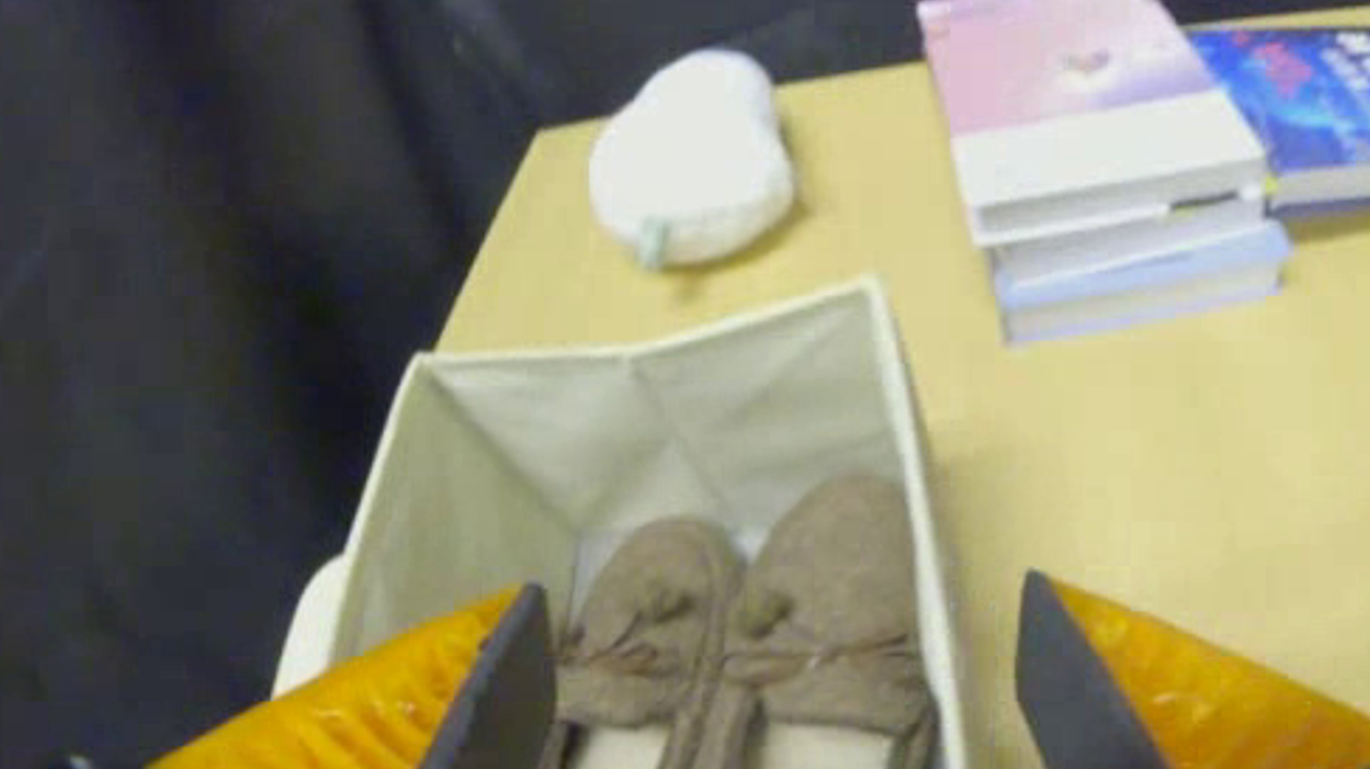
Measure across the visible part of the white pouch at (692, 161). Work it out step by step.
Actual size: about 13.2 cm
Edges: (591, 189), (784, 136)
Size in pixels = sqrt((784 - 591)^2 + (189 - 136)^2) = 200 px
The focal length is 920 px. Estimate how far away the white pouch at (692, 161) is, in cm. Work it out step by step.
Distance from the camera = focal length * actual size / size in pixels = 920 * 13.2 / 200 = 60.7 cm
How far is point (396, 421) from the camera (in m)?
0.333
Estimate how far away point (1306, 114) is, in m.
0.483
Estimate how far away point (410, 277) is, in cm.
83.6
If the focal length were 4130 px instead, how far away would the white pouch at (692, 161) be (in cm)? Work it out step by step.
Distance from the camera = focal length * actual size / size in pixels = 4130 * 13.2 / 200 = 272.6 cm
